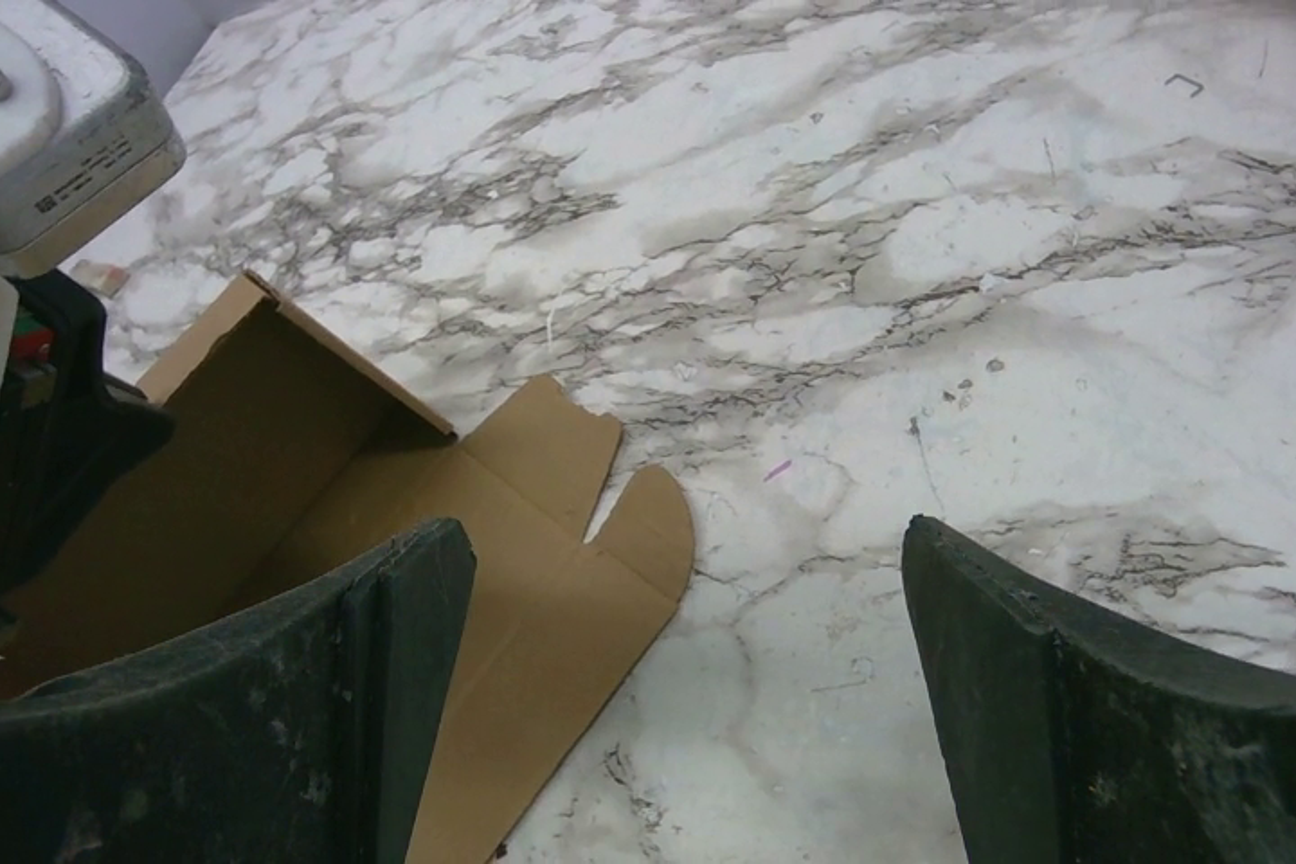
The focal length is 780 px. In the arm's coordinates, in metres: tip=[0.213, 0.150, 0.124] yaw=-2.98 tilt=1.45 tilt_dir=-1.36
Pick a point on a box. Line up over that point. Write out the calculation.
Box: at (310, 463)
Spot straight below the gripper: (834, 686)
Offset right in the picture ≈ -0.224 m
Offset up in the picture ≈ 0.116 m
Picture right, in the arm's axes = (cos(yaw), sin(yaw)) = (cos(-2.98), sin(-2.98)) = (-0.987, -0.161)
Picture up, in the arm's axes = (-sin(yaw), cos(yaw)) = (0.161, -0.987)
Move = offset right × picture right + offset up × picture up = -0.224 × (-0.987, -0.161) + 0.116 × (0.161, -0.987) = (0.240, -0.078) m
Goal = tip + move = (0.213, 0.150) + (0.240, -0.078) = (0.453, 0.072) m
Length of the move = √(0.240² + (-0.078)²) = 0.252 m
Lined up before moving (within 0.02 m)? 0.252 ≥ 0.02, so no
